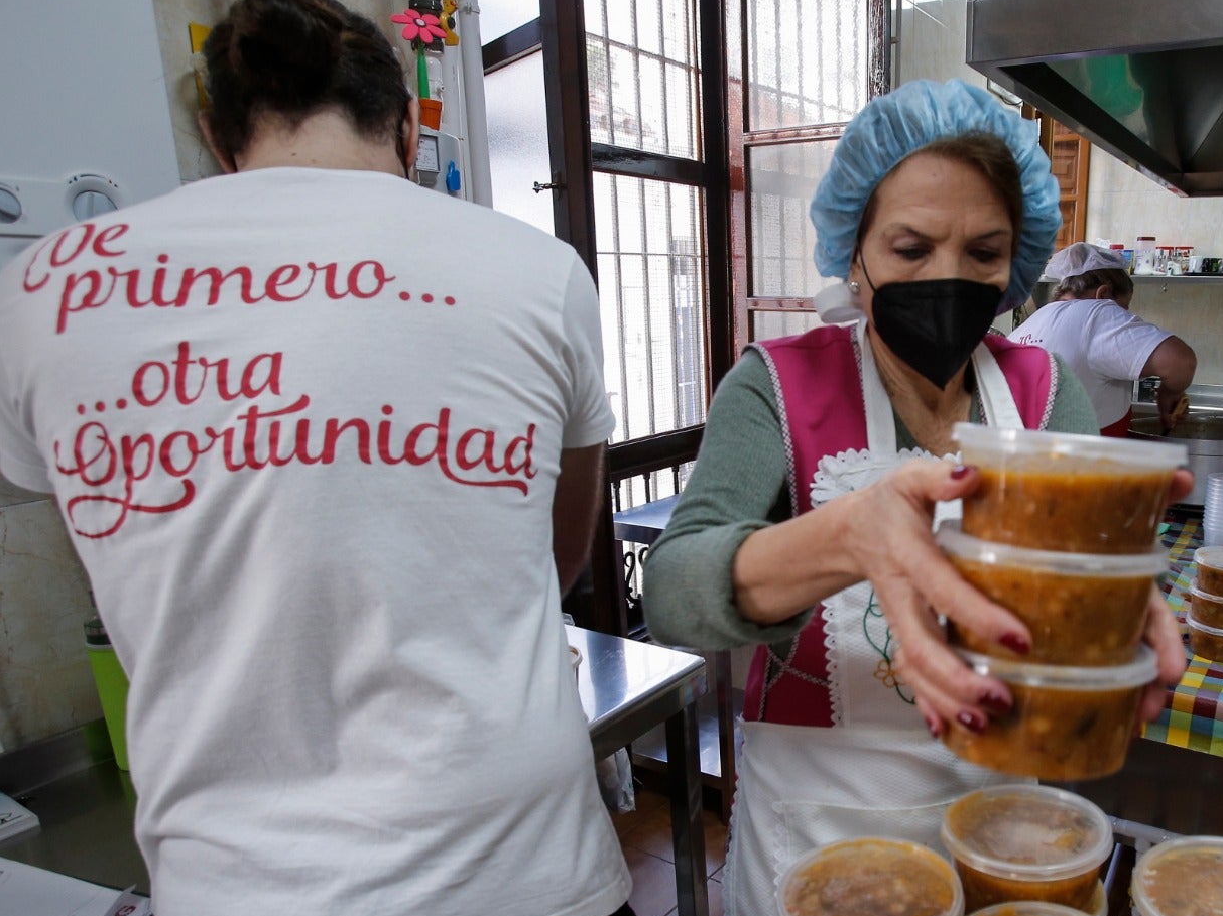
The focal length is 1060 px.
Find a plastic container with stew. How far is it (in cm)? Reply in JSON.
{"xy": [1066, 490], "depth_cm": 56.8}
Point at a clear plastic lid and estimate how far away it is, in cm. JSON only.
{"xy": [1048, 557], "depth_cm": 56.9}
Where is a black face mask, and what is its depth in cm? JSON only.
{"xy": [934, 321], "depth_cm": 97.3}
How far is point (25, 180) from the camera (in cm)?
107.2
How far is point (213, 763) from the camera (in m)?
0.84
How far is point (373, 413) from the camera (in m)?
0.83
